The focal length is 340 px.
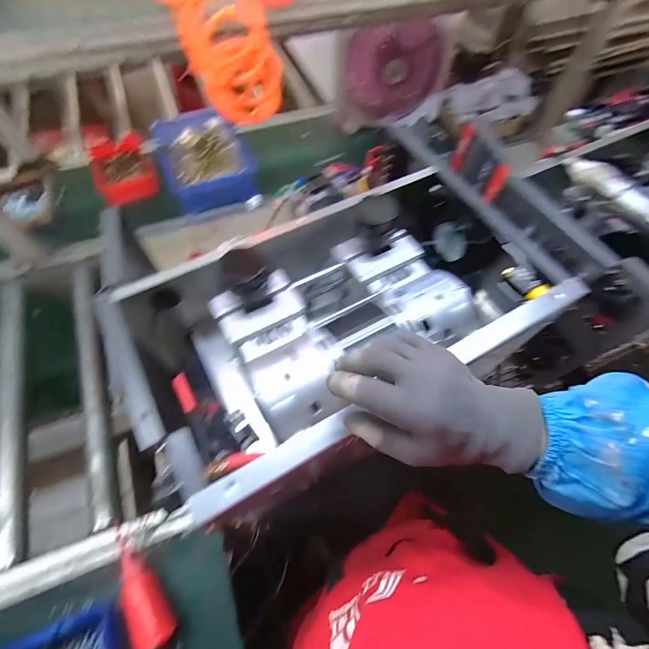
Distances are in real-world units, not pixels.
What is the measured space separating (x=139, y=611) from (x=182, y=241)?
0.716 metres

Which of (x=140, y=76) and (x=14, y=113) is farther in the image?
(x=140, y=76)

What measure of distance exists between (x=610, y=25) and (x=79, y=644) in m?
1.637

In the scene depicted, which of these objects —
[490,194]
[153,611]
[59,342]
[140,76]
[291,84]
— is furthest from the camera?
[140,76]

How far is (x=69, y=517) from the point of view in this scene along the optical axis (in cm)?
100.8

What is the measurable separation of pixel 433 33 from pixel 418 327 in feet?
3.280

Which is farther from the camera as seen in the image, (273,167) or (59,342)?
(273,167)

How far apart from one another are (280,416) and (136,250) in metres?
0.376

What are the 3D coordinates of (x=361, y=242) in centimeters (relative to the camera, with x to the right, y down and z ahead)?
(5.1, -11.4, 47.5)

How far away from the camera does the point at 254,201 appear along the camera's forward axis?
1.627 ft

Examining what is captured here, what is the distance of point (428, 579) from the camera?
251 mm

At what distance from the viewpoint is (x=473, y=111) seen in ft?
3.328

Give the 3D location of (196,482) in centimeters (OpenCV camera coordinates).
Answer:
(-12.0, 14.9, 32.3)

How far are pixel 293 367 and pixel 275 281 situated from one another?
13.5 centimetres

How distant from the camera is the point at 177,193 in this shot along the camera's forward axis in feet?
2.893

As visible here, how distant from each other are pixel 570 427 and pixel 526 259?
0.886ft

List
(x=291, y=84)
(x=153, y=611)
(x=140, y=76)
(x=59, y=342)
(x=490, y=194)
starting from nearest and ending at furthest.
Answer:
(x=153, y=611) → (x=490, y=194) → (x=59, y=342) → (x=291, y=84) → (x=140, y=76)

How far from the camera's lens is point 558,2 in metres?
1.016

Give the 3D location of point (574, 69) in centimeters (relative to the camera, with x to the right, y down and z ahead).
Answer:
(68.8, -70.4, 94.5)

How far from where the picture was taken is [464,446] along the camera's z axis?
0.811 ft

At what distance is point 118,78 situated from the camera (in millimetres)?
1212

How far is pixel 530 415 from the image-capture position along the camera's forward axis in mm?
258
